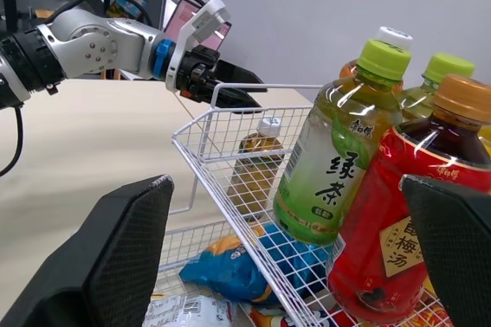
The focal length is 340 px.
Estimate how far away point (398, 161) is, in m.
0.172
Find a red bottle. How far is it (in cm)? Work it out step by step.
Pixel: (376, 266)
Edges: (343, 306), (487, 86)
Span in pixels = √((487 - 343)² + (306 - 86)²) = 263 px
Actual span ≈ 15.0 cm
Distance from the camera = focal length · actual span / span in pixels = 340 · 15.0 / 263 = 19.4 cm
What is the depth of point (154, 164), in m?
0.516
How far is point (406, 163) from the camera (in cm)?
16.9
